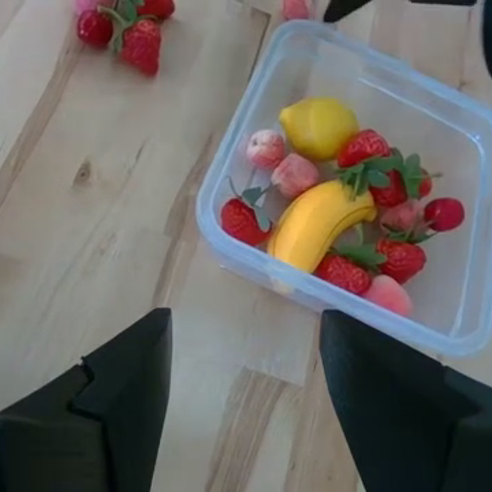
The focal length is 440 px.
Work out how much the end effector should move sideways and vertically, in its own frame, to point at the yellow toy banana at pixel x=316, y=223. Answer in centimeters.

5.5 cm right / 2.1 cm down

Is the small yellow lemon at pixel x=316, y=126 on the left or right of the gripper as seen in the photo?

right

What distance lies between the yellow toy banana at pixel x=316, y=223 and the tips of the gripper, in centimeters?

17.1 cm

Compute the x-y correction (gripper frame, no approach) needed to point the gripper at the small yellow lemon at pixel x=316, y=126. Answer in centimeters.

6.1 cm right / 3.3 cm up

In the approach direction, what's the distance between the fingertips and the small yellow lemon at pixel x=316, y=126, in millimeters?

204 mm

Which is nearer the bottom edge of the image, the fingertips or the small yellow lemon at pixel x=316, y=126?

the fingertips

